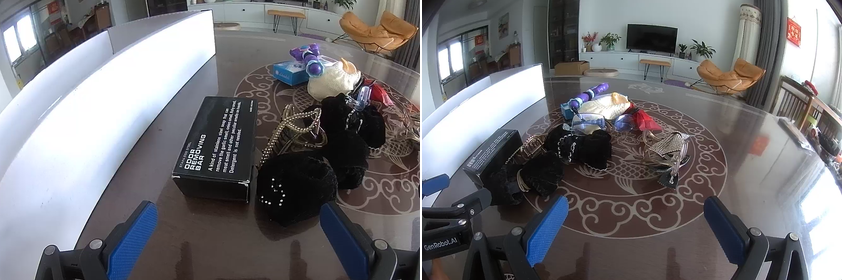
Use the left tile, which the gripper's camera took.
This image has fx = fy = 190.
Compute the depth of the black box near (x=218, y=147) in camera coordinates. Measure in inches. 6.1 inches
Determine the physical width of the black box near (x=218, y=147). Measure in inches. 2.3 inches
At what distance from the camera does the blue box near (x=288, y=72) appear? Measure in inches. 10.5 inches
